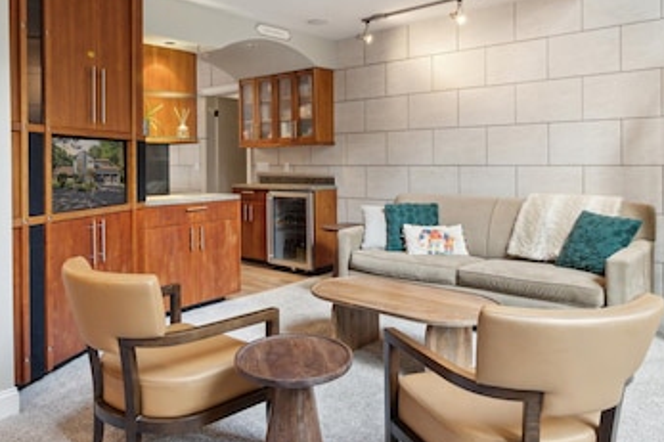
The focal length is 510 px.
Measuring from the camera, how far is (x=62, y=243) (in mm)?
3000

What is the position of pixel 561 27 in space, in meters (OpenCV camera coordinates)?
(1.88, -1.60, 4.11)

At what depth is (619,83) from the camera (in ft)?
12.7

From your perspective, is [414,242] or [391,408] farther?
[414,242]

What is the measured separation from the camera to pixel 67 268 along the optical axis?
6.39 feet

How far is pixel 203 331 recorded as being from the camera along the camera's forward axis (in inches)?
77.2

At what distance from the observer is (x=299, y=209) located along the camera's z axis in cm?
579

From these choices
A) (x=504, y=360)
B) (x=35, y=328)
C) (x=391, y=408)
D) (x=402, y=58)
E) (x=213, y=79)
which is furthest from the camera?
(x=213, y=79)

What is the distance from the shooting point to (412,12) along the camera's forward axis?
459cm

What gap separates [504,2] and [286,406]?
3949mm

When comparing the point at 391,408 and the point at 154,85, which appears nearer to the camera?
the point at 391,408

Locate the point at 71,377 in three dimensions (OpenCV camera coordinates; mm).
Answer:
(-1497, 884, 3015)

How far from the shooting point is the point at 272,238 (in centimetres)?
597

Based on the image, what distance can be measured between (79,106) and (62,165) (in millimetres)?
372

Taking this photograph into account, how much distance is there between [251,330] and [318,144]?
2668 millimetres

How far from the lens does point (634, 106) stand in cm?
385

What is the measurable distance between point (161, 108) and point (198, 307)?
1.81m

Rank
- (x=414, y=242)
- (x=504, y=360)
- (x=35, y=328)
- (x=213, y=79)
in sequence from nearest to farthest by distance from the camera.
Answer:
(x=504, y=360) → (x=35, y=328) → (x=414, y=242) → (x=213, y=79)

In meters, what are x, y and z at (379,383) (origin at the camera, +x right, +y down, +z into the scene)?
(0.26, 0.88, 2.94)

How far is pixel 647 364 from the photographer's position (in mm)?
3216

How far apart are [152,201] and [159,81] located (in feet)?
4.03

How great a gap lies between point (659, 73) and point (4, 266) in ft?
14.4

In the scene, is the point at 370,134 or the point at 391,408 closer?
the point at 391,408
